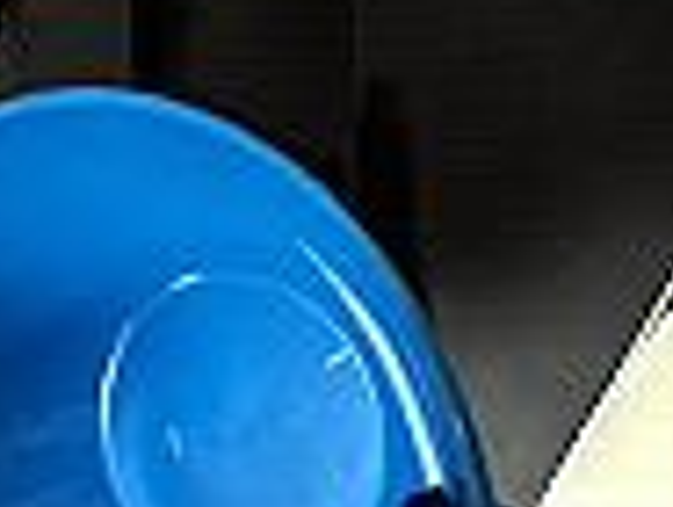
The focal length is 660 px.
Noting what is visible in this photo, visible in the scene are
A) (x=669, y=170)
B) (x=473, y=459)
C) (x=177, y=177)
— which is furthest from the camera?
(x=669, y=170)

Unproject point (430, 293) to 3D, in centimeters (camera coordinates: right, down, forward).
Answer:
(5.9, 2.5, 41.2)

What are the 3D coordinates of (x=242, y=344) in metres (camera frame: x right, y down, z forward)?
(-0.025, 0.024, 0.178)

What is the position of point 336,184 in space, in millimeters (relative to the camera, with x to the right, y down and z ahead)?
(0, -41, 388)

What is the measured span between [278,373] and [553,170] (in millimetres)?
267

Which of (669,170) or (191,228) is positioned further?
(669,170)

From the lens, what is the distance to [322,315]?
6.51 inches

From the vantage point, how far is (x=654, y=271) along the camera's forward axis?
36.2 centimetres

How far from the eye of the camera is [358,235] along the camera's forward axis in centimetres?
12.8

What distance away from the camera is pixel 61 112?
145mm

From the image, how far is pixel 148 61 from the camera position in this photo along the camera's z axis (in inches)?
21.07

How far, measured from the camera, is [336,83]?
0.470 m

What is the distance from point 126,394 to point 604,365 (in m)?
0.281

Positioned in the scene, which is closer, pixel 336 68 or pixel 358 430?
pixel 358 430

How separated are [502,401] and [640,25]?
236mm

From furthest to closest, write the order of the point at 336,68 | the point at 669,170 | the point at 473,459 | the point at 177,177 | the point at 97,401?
1. the point at 336,68
2. the point at 669,170
3. the point at 97,401
4. the point at 177,177
5. the point at 473,459

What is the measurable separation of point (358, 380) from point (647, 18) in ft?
1.033

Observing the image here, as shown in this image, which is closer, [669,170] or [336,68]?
[669,170]

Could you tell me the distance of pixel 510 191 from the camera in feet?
1.290

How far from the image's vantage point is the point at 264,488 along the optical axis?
0.176 m

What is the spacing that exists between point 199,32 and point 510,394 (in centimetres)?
37.9

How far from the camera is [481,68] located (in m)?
0.403

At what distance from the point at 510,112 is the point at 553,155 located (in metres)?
0.038
